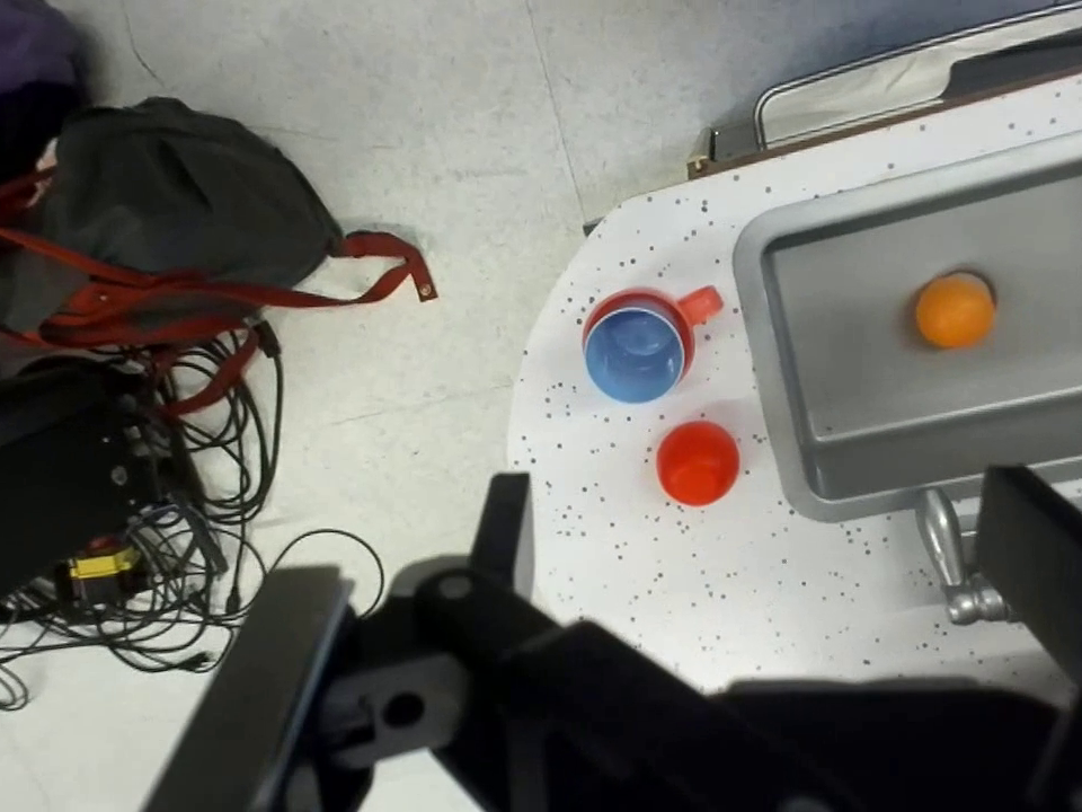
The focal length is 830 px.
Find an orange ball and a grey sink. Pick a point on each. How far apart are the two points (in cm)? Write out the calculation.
Orange ball: at (954, 311), depth ≈ 46.8 cm
Grey sink: at (1070, 248), depth ≈ 47.4 cm
Offset across the image ≈ 7.8 cm
Depth offset = 47.4 − 46.8 = 0.6 cm
Straight-line distance = √(offset across the image² + depth offset²) = √(7.8² + 0.6²) = 7.8 cm
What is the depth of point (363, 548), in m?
1.204
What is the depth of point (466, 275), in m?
1.043
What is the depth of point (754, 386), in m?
0.460
